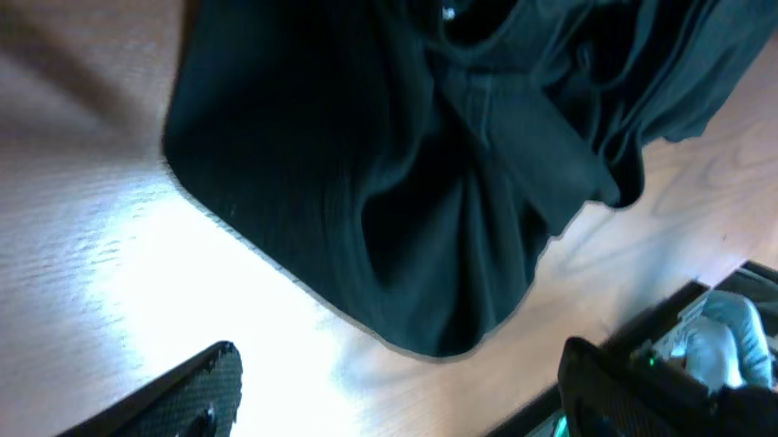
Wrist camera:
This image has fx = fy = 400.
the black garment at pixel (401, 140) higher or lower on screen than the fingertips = higher
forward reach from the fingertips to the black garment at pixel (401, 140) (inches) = 2.2
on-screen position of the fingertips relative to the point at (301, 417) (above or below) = above
